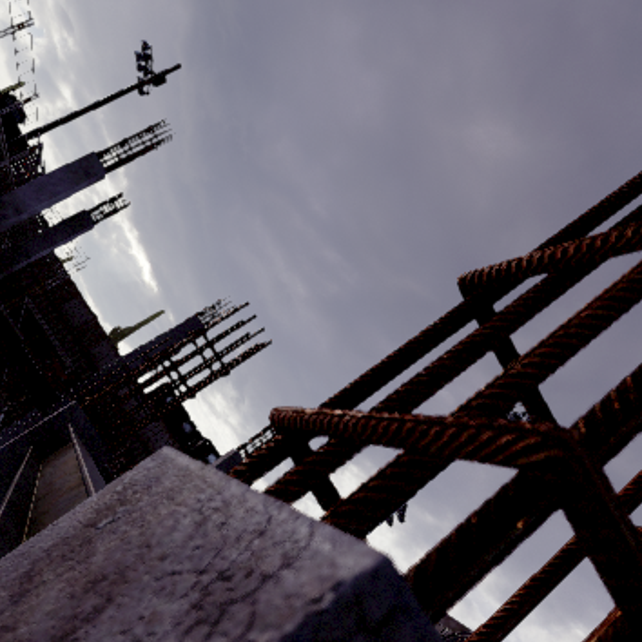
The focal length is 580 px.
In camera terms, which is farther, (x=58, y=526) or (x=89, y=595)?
(x=58, y=526)

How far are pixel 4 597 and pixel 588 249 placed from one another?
2.58ft

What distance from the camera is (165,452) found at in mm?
772

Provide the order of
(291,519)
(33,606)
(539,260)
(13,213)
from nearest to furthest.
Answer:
1. (291,519)
2. (33,606)
3. (539,260)
4. (13,213)

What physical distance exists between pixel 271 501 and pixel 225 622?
0.13 meters

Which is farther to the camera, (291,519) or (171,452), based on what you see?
(171,452)

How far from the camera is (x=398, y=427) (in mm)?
537

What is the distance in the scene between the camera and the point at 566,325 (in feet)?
2.12

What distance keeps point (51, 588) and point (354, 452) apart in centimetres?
35

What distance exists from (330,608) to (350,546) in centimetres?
4

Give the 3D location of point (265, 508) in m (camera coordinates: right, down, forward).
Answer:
(-0.04, 0.14, 0.41)

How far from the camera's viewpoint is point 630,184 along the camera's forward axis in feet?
3.75

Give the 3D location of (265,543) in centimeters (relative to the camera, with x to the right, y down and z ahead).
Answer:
(-4, 14, 36)

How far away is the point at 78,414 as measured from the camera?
15.6ft

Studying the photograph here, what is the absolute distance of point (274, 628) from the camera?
0.27 metres

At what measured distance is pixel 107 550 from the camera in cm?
51

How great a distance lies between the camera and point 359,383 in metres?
0.86

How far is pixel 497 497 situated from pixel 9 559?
607 millimetres

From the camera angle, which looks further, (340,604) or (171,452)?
(171,452)

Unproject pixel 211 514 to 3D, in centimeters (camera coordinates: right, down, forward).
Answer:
(-9, 16, 45)

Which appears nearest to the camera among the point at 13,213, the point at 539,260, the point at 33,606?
the point at 33,606

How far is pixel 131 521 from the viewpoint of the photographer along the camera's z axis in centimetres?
55

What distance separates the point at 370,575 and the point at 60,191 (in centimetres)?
1588
